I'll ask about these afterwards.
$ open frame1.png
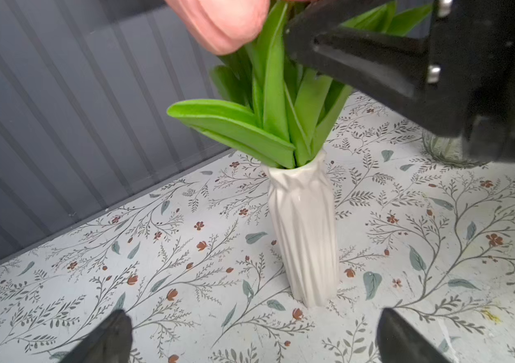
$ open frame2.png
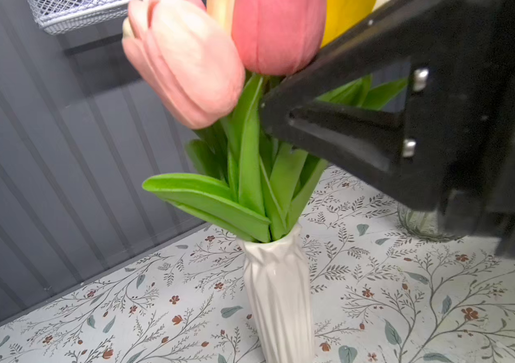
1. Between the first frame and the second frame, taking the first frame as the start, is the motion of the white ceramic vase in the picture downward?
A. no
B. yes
B.
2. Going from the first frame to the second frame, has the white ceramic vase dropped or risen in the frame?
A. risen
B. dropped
B.
